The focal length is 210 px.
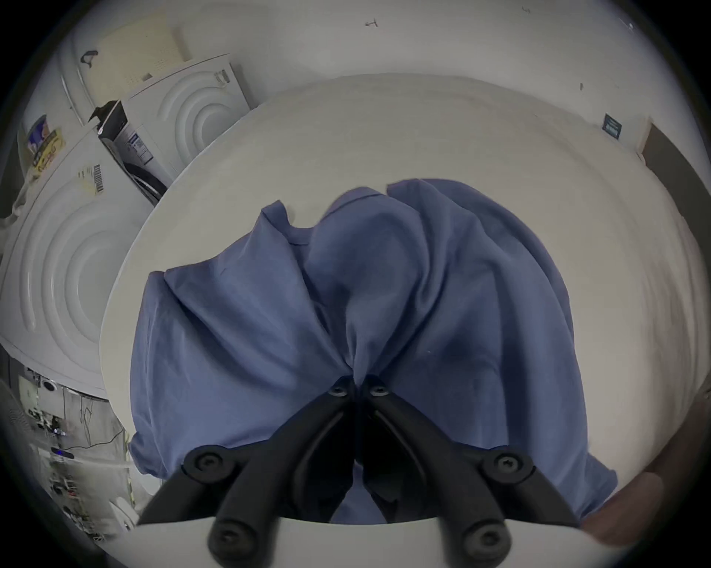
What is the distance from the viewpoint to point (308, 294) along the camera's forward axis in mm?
127

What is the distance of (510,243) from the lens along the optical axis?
129 mm

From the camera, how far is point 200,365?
0.407 feet

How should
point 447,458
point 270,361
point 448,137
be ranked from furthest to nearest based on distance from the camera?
point 448,137, point 270,361, point 447,458

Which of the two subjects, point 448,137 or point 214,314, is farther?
point 448,137

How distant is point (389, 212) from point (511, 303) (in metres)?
0.100

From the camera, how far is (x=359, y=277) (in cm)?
13.1

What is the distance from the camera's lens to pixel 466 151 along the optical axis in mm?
187

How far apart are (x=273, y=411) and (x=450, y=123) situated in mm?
380

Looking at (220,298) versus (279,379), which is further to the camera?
(220,298)

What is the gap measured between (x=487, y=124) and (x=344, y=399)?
1.257 feet

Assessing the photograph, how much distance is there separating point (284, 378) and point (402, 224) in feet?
0.405

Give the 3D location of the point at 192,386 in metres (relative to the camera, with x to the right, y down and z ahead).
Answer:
(-0.130, 0.082, 0.122)

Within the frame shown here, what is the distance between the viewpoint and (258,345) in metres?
0.127

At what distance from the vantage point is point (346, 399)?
0.078m

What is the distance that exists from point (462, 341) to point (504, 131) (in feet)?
1.051

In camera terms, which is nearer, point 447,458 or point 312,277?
point 447,458

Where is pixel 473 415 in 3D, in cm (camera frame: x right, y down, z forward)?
(6.7, 7.5, 9.4)

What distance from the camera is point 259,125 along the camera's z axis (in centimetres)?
35.1

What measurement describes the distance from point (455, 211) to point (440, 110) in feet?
0.888

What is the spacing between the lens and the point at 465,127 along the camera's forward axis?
21.6 cm

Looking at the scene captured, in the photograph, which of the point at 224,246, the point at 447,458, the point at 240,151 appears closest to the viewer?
the point at 447,458

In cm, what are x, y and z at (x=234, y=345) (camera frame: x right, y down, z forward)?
(-8.5, 4.3, 12.9)
